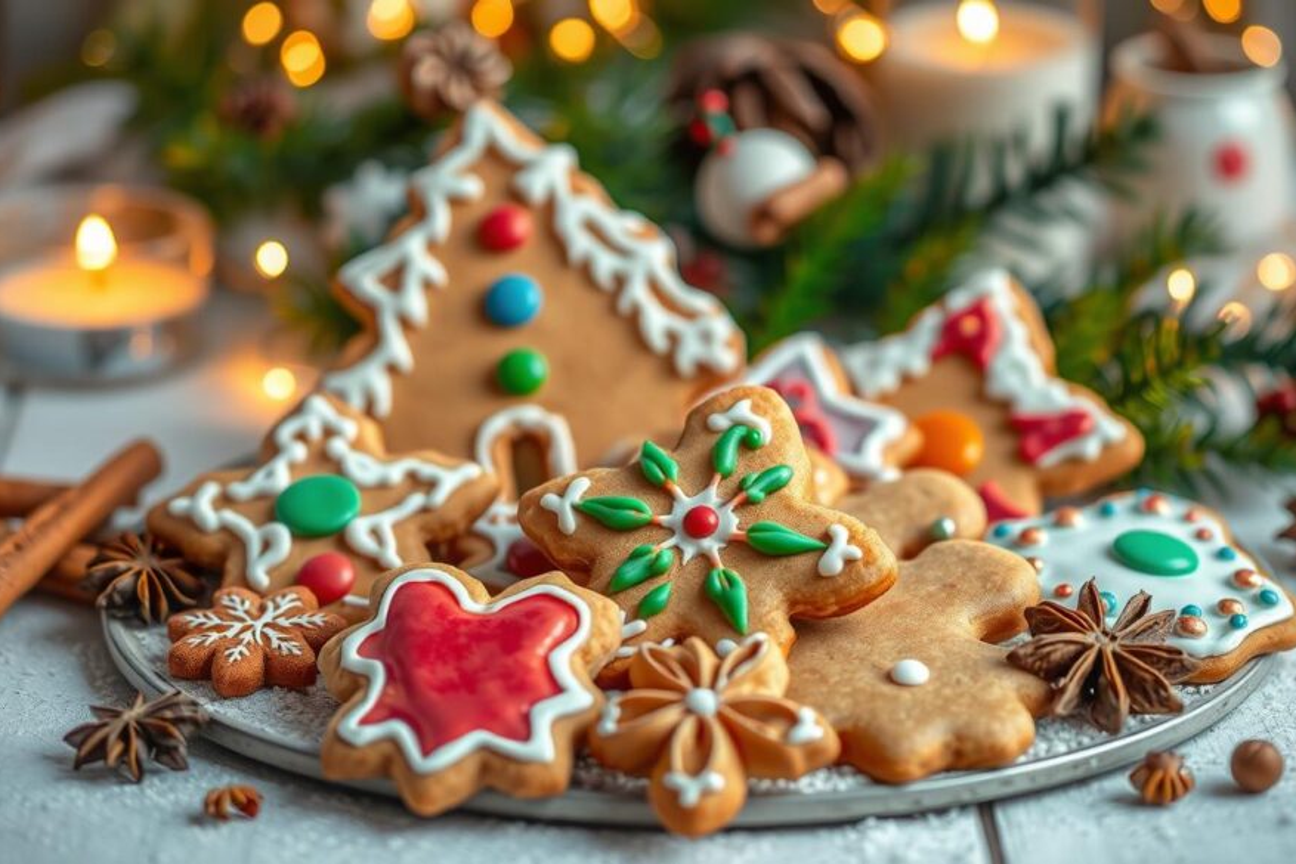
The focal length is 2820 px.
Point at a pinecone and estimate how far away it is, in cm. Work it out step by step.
Pixel: (780, 93)
Edges: (677, 59), (878, 124)
Size in pixels = √((878 − 677)² + (124 − 59)²) = 211 px
Physical size ≈ 6.3 cm
Distance = focal length × physical size / size in pixels = 2820 × 6.3 / 211 = 84.2 cm
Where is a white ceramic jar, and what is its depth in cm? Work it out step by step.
Pixel: (1209, 139)
Edges: (1129, 40), (1280, 229)
Size in pixels = √((1280 − 1129)² + (229 − 40)²) = 242 px
Physical size ≈ 7.5 cm
Distance = focal length × physical size / size in pixels = 2820 × 7.5 / 242 = 87.4 cm
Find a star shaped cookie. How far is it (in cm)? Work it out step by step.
Pixel: (711, 530)
Edges: (520, 511), (887, 548)
Size in pixels = √((887 − 520)² + (548 − 511)²) = 369 px
Physical size ≈ 8.4 cm
Distance = focal length × physical size / size in pixels = 2820 × 8.4 / 369 = 64.2 cm
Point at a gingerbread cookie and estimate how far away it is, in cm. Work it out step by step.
Pixel: (522, 315)
Edges: (368, 251), (695, 396)
Size in pixels = √((695 − 368)² + (396 − 251)²) = 358 px
Physical size ≈ 9.1 cm
Distance = focal length × physical size / size in pixels = 2820 × 9.1 / 358 = 71.7 cm
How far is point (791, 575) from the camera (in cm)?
63.8
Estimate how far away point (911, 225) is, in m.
0.828
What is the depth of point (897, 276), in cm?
81.8
